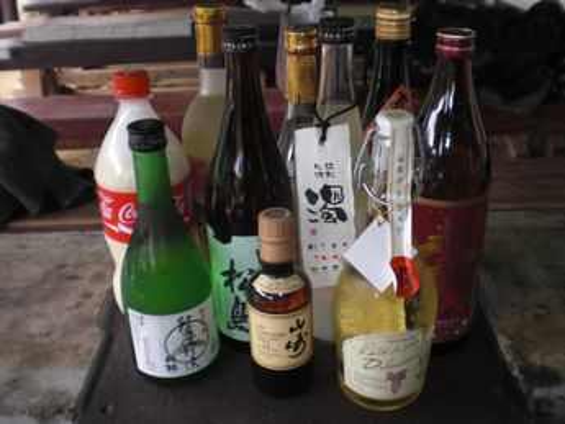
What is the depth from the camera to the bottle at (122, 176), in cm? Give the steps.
Edge pixels: (144, 70), (122, 311)
Actual span across the line of sight ≈ 24.2 cm
Span in pixels = sqrt((144 - 122)^2 + (311 - 70)^2) = 242 px
Focal length ≈ 620 px
Depth = focal length * actual span / span in pixels = 620 * 24.2 / 242 = 62.0 cm
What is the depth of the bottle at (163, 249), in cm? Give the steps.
Edge pixels: (141, 119), (179, 379)
Actual span across the line of sight ≈ 23.4 cm
Span in pixels = sqrt((179 - 141)^2 + (379 - 119)^2) = 263 px
Depth = focal length * actual span / span in pixels = 620 * 23.4 / 263 = 55.2 cm
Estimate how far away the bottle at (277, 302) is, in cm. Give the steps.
Edge pixels: (277, 208), (282, 397)
Actual span across the line of sight ≈ 16.5 cm
Span in pixels = sqrt((282 - 277)^2 + (397 - 208)^2) = 189 px
Depth = focal length * actual span / span in pixels = 620 * 16.5 / 189 = 54.1 cm
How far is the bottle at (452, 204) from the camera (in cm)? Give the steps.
Edge pixels: (460, 27), (446, 343)
Actual span across the line of sight ≈ 29.4 cm
Span in pixels = sqrt((460 - 446)^2 + (343 - 27)^2) = 316 px
Depth = focal length * actual span / span in pixels = 620 * 29.4 / 316 = 57.7 cm
